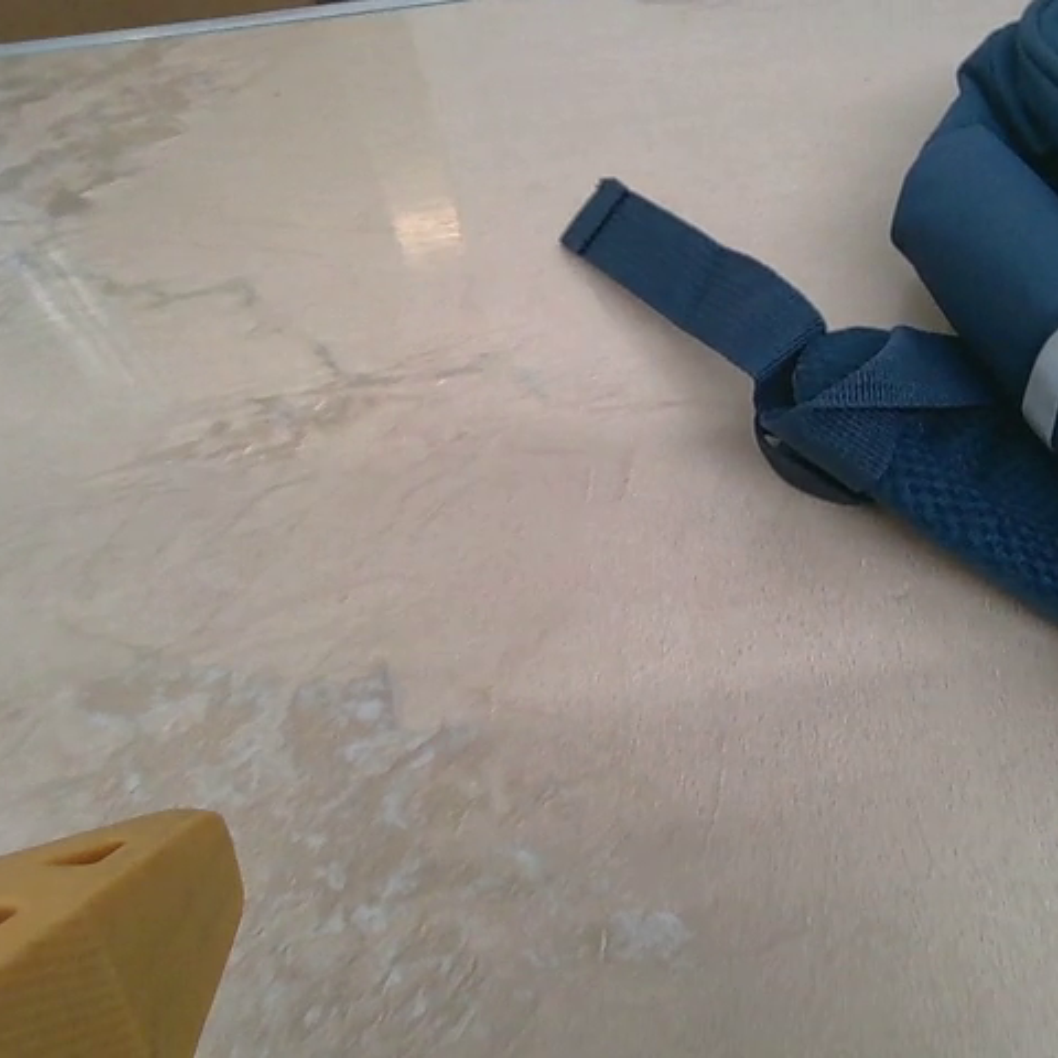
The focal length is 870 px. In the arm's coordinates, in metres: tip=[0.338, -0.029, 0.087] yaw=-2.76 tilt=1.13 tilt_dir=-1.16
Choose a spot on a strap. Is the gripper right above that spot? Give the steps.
Strap: pixel (691, 285)
Spot straight below the gripper: (691, 986)
Offset right in the picture ≈ 0.003 m
Offset up in the picture ≈ 0.167 m
Picture right, in the arm's axes = (cos(yaw), sin(yaw)) = (cos(-2.76), sin(-2.76)) = (-0.928, -0.372)
Picture up, in the arm's axes = (-sin(yaw), cos(yaw)) = (0.372, -0.928)
Move = offset right * picture right + offset up * picture up = 0.003 * (-0.928, -0.372) + 0.167 * (0.372, -0.928) = (0.059, -0.156) m
Goal = tip + move = (0.338, -0.029) + (0.059, -0.156) = (0.397, -0.185) m
Length of the move = sqrt(0.059^2 + (-0.156)^2) = 0.167 m
Lined up (within 0.02 m)? 0.167 >= 0.02, so no
